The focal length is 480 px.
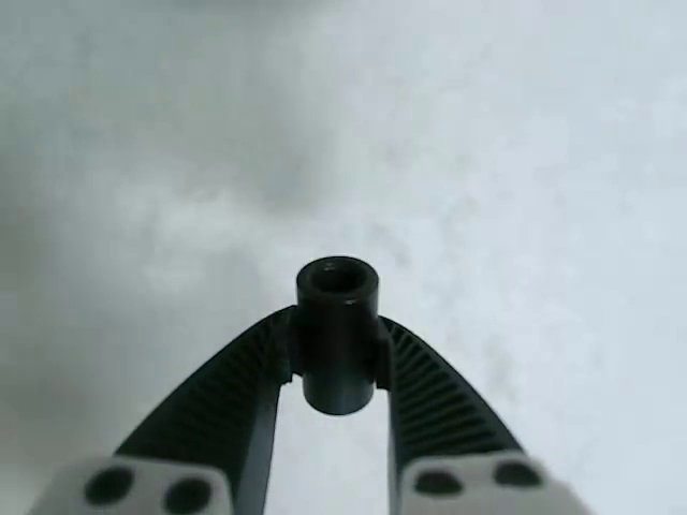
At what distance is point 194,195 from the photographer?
0.148 m

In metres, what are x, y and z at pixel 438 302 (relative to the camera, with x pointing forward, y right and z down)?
(0.161, 0.029, 0.015)

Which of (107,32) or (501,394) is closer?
(107,32)

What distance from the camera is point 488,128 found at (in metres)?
0.136

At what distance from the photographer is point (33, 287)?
0.163 meters

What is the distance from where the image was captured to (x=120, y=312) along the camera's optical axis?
167 mm

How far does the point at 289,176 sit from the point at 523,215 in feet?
0.235

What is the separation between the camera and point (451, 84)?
0.131 metres

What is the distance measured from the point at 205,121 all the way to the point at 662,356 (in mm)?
170

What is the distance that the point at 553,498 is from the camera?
73 millimetres

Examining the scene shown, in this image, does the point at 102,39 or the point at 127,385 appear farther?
the point at 127,385

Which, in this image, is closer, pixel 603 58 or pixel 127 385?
pixel 603 58

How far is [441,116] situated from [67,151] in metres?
0.109

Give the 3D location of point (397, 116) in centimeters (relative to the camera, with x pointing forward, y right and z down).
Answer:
(13.5, 1.3, -4.0)

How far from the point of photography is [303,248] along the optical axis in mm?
154

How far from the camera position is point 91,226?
0.153 metres

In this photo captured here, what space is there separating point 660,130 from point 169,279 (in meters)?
0.155

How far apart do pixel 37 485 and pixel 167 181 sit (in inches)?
6.14

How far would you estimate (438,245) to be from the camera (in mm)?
152

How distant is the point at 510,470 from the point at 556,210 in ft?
0.300

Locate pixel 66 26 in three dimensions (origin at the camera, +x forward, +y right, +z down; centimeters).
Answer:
(12.8, -7.6, -6.2)
